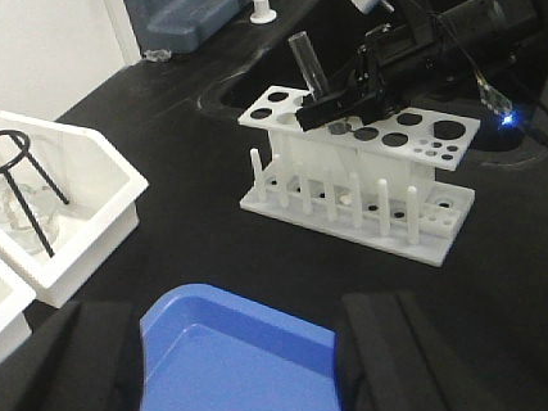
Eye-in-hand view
**Question:** Give the pixel coordinates of a blue tray. It may not be in the frame, in which case answer 'NOT_FOUND'.
**Answer:** x=227, y=311

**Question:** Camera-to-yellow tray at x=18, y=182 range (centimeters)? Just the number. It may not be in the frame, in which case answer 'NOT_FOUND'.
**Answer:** NOT_FOUND

**Question:** Locate a white rack with one point. It may not be in the frame, in which case answer 'NOT_FOUND'.
**Answer:** x=354, y=158

